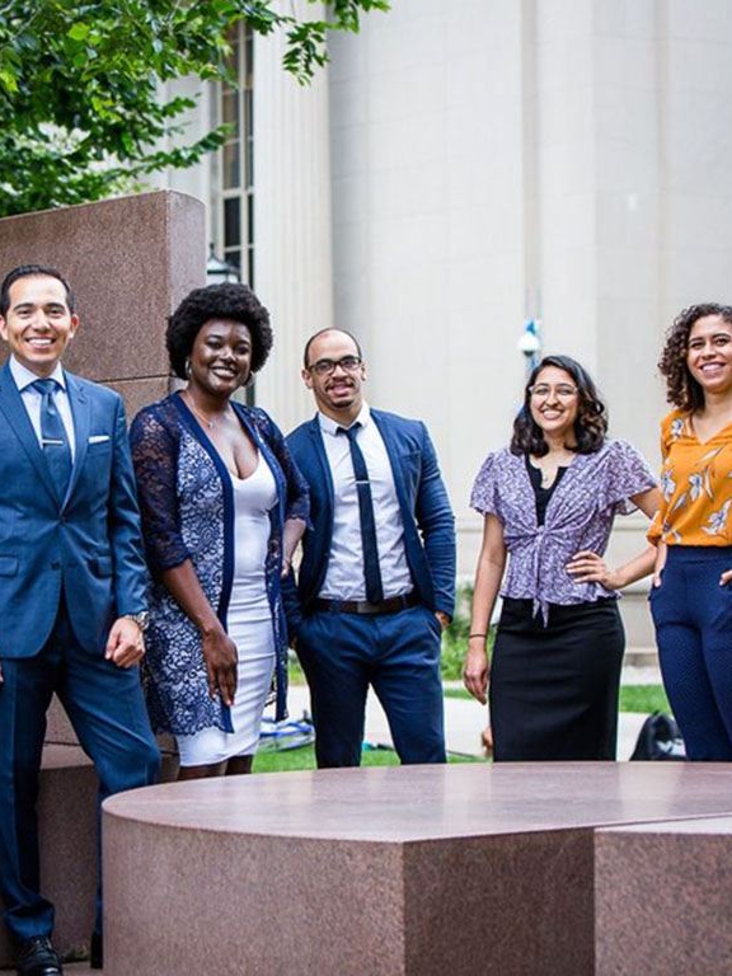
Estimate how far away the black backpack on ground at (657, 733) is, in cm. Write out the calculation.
Endpoints: (630, 756), (685, 756)
True size ≈ 30.0 cm
Apparent size = 685 − 630 = 55 px
Focal length ≈ 1810 px
Depth = focal length × true size ÷ apparent size = 1810 × 30.0 ÷ 55 = 987.3 cm
